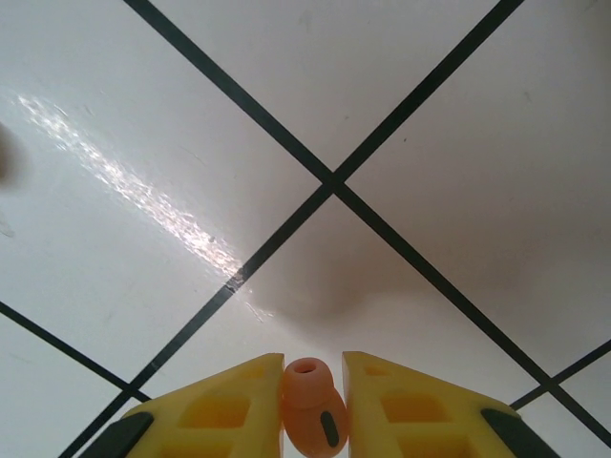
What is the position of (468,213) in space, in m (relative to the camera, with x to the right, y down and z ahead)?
(0.044, -0.005, 0.102)

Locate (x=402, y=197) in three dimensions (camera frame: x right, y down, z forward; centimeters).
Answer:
(2.6, -0.9, 10.1)

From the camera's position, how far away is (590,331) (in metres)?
0.115

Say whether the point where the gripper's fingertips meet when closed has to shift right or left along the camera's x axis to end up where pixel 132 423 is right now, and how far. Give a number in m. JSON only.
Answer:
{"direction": "left", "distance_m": 0.030}

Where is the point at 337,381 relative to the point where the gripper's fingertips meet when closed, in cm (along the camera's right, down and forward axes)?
(0.9, 1.5, 3.3)

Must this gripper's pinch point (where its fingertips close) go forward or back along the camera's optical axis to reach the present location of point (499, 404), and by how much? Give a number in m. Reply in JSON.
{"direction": "back", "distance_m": 0.029}

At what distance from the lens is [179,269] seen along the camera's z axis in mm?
111

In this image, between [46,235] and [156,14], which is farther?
[46,235]

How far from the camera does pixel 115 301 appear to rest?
11.6 cm

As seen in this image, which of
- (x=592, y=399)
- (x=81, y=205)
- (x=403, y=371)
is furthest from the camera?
(x=592, y=399)

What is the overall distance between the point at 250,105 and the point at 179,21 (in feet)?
0.080

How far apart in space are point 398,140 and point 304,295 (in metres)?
0.052

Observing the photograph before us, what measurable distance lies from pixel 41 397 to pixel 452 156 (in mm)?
157

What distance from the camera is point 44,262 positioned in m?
0.112

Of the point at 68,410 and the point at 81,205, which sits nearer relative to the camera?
the point at 81,205

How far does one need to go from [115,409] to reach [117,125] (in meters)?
0.100

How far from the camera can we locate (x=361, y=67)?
8.9 cm

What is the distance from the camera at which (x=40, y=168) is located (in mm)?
101

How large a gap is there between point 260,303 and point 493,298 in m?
0.070

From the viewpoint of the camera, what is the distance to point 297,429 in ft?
0.276

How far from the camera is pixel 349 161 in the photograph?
98 mm

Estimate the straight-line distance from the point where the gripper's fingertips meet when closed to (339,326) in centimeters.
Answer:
2.6

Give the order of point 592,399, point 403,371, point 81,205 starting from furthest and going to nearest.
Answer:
point 592,399 > point 81,205 > point 403,371

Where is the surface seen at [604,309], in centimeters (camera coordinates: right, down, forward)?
(9.0, 2.3, 11.2)

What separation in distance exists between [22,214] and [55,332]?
41mm

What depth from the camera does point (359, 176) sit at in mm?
99
